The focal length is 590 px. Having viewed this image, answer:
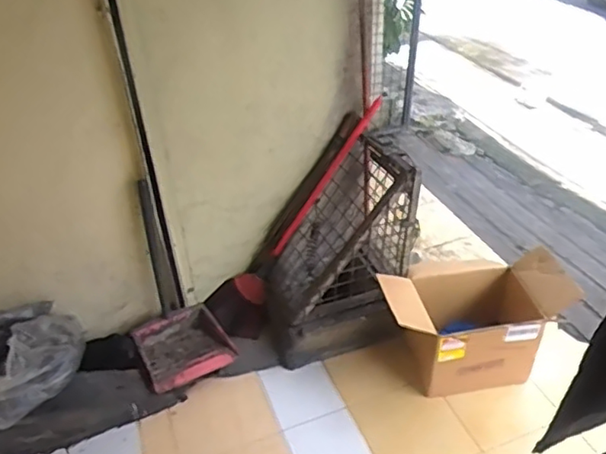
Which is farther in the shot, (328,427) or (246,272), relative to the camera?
(246,272)

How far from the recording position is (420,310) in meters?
1.740

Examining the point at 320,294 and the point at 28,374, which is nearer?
the point at 28,374

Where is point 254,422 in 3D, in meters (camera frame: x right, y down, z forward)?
(-0.142, 0.579, 1.748)

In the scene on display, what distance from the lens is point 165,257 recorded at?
191.5 centimetres

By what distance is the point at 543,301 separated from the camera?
1.910 m

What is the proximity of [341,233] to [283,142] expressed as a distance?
35.8cm

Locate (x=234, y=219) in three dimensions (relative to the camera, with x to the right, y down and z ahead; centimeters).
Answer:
(-23.1, -2.7, 199.9)

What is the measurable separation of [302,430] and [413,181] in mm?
812

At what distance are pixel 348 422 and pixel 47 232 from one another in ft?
3.362

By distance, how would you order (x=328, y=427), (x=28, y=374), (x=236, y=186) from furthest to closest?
1. (x=236, y=186)
2. (x=328, y=427)
3. (x=28, y=374)

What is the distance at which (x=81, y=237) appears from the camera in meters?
1.718

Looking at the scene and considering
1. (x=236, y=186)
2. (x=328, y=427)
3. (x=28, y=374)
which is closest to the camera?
(x=28, y=374)

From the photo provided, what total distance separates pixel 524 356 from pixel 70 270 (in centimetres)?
140.2

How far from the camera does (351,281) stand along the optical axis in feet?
6.217

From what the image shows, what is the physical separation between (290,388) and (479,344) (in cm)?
60.3

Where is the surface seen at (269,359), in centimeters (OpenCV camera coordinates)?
(-11.0, 43.9, 194.7)

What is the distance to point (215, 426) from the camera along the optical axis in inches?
68.66

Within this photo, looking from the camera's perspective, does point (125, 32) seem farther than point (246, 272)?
No

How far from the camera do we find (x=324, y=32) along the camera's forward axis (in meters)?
1.820

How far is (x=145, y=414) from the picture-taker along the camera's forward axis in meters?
1.779

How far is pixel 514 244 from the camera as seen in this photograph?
96.39 inches

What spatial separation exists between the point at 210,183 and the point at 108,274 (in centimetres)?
41.7
